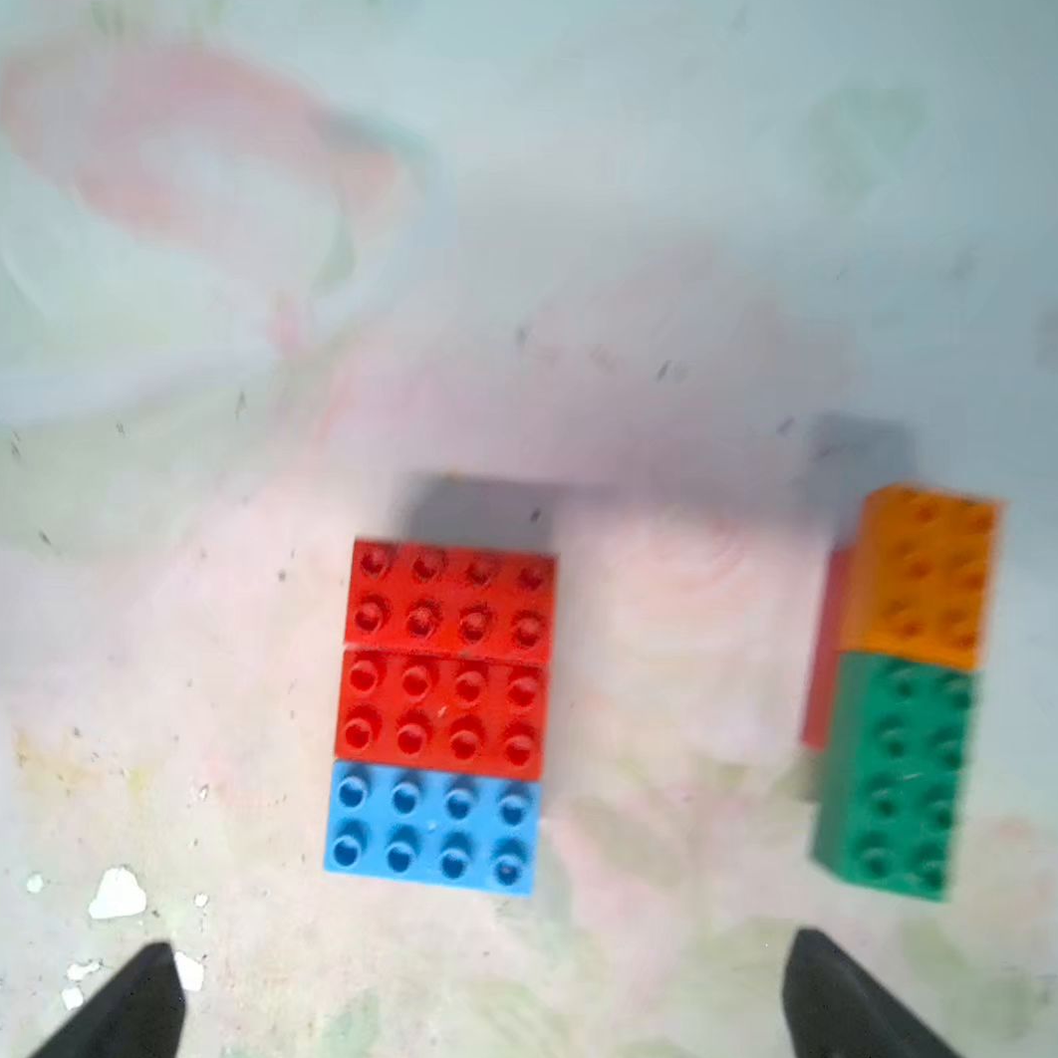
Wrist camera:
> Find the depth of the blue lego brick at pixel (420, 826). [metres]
About 0.203 metres from the camera.
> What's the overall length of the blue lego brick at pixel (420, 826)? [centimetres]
6.3 centimetres.
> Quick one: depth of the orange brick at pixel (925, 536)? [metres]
0.200 metres, roughly.
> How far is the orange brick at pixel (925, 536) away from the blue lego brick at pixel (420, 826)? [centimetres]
They're about 17.1 centimetres apart.
